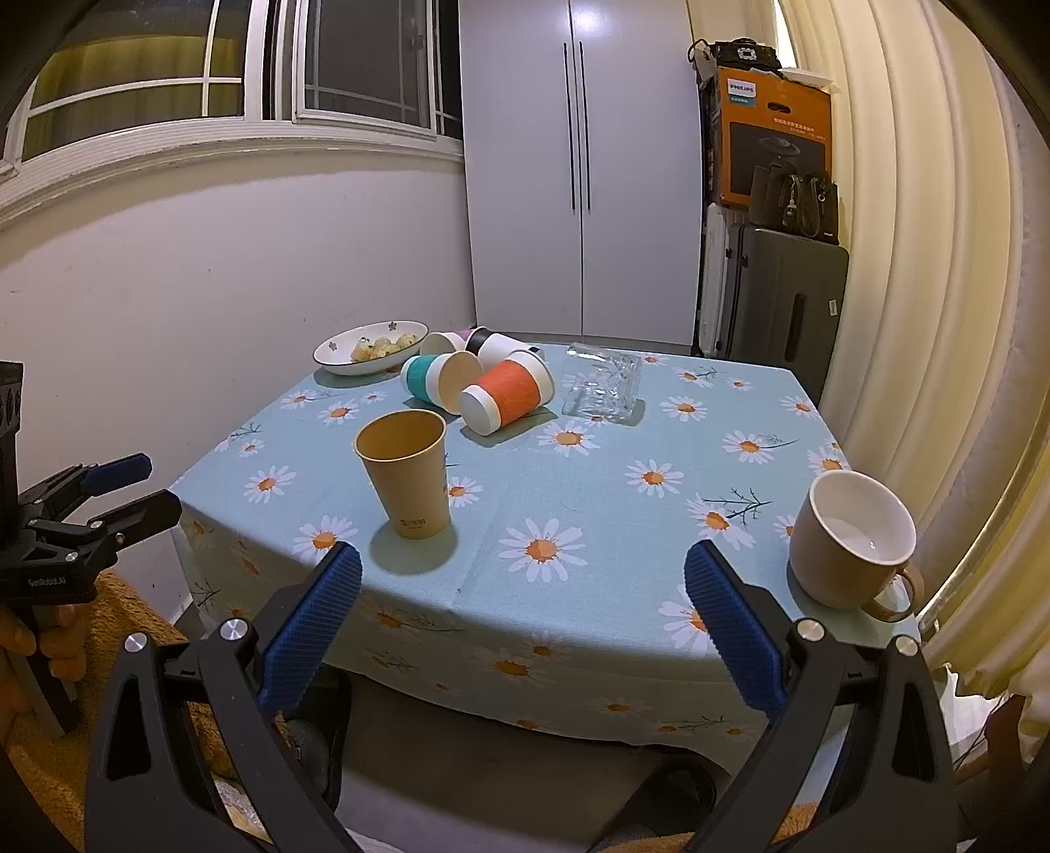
Would taping a card over the left half of the image leave the tan mug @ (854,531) mostly uncovered? Answer: yes
Should the camera swing right or left to bring the tan mug toward the centre of the view? Answer: right
